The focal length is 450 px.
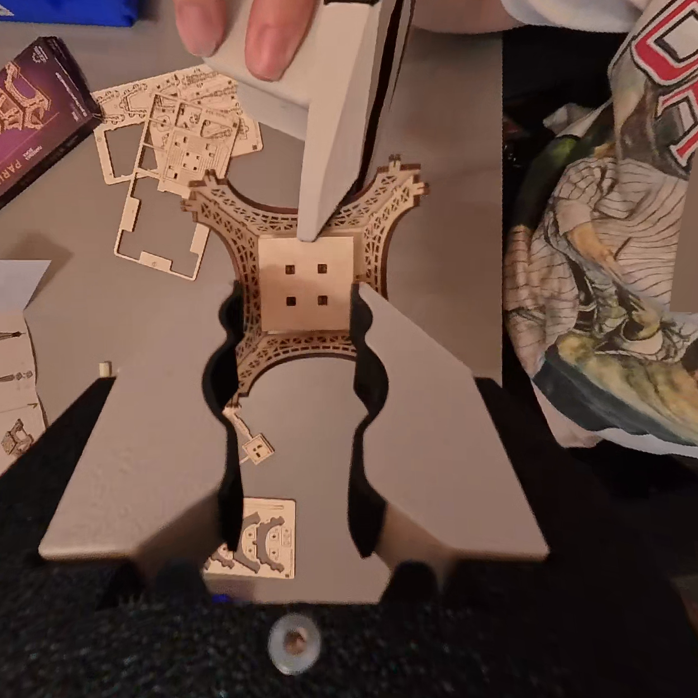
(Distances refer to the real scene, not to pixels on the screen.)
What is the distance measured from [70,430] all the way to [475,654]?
0.071m

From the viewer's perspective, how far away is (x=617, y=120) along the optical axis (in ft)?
1.165

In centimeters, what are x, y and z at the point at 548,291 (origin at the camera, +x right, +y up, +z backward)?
(18.3, 5.7, -44.8)

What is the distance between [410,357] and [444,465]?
30mm

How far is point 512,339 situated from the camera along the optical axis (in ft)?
1.635

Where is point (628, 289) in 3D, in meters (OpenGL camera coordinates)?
(0.208, 0.047, -0.367)

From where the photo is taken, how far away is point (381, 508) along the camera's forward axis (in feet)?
0.235

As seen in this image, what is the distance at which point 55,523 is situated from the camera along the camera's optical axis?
63 mm

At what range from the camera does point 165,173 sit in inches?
16.75

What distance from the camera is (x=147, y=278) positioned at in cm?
44.5

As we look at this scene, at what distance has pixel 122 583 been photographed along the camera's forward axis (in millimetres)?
58

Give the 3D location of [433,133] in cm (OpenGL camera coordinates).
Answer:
(7.6, 20.6, -43.2)

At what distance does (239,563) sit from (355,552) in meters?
0.127

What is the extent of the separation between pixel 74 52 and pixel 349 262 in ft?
1.519

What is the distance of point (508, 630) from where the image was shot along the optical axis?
0.182 feet

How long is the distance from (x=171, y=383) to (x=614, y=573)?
0.260 feet

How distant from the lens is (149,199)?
0.433 m
